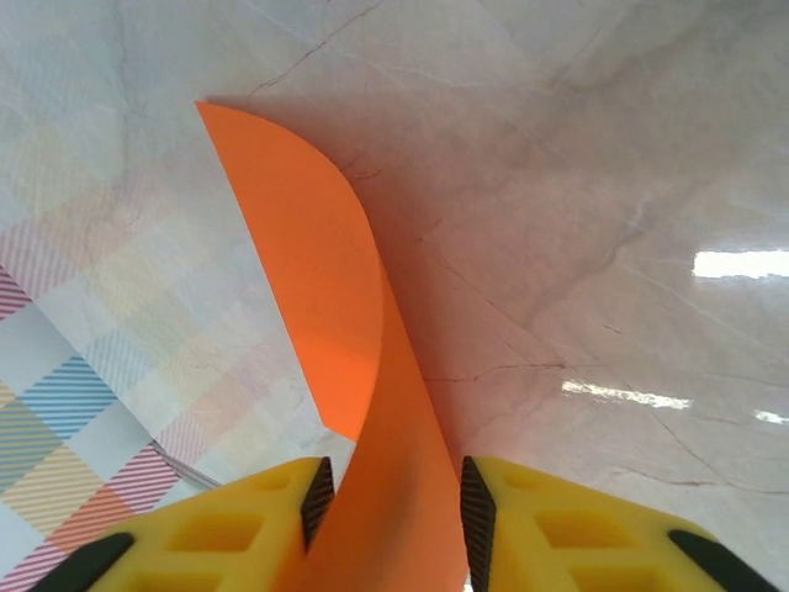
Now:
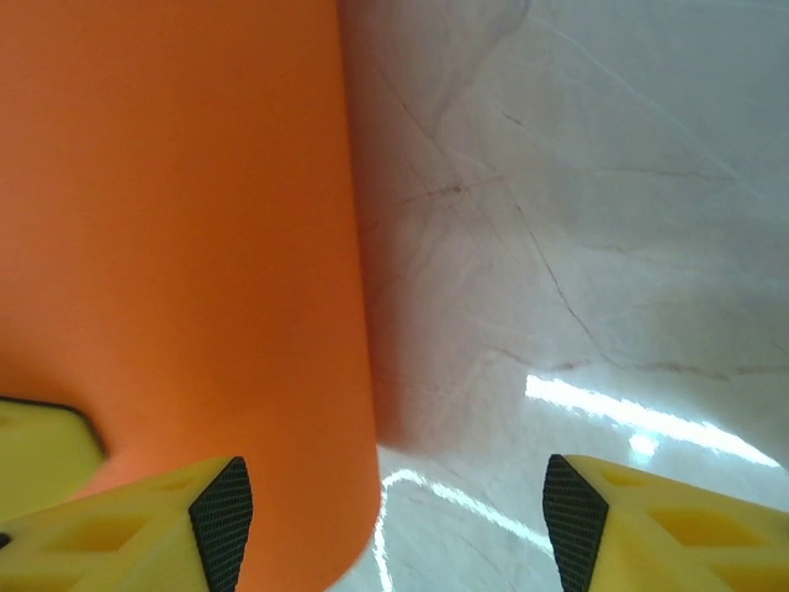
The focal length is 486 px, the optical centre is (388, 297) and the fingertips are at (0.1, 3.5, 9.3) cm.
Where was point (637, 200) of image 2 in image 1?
[745, 396]
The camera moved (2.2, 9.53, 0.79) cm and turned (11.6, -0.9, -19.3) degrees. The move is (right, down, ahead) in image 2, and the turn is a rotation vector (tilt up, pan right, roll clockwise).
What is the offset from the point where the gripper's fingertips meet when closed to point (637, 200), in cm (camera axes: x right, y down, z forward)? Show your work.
Same point in image 1: (745, 396)
Lens distortion: small
Corrected for the turn = (745, 396) rotated by (-11.6, 0.9, 19.3) degrees = (715, 635)
Shift in y = 635 − 200 = 435 px
Pixels from centre = 635 − 297 = 338 px
Depth = (focal length × move down − pixels from centre × move ahead) / shift = (486 × 9.53 − 338 × 0.79) / 435 = (4631.58 − 267.02) / 435 = 4364.56 / 435 = 10.0 cm
Right of the camera = (x − centre x) × depth / focal length = (637 − 388) × 10.0 / 486 = 5.1 cm
Down from the camera = (y − centre y) × depth / focal length = (200 − 297) × 10.0 / 486 = -2.0 cm
Offset = (right, down, depth) − fingertips = (5.1, -2.0, 10.0) − (0.1, 3.5, 9.3) = (5.0, -5.5, 0.7) cm
If I closed now, would that point be between the fingertips? no
